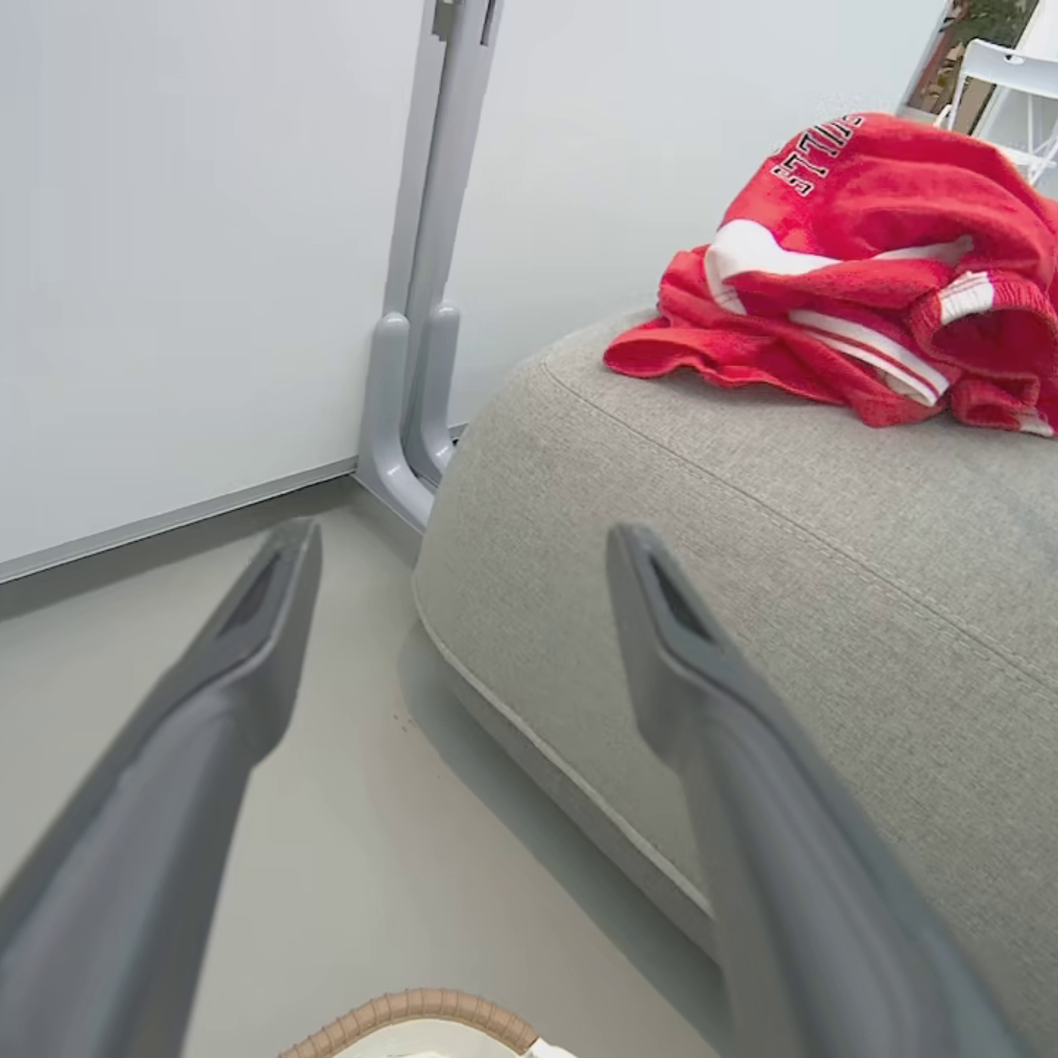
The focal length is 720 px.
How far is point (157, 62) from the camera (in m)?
0.439
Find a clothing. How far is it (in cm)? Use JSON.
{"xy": [864, 278], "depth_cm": 35.7}
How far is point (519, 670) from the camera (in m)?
0.462
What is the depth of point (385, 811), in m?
0.536
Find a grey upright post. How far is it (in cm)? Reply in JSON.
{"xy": [425, 296], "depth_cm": 70.2}
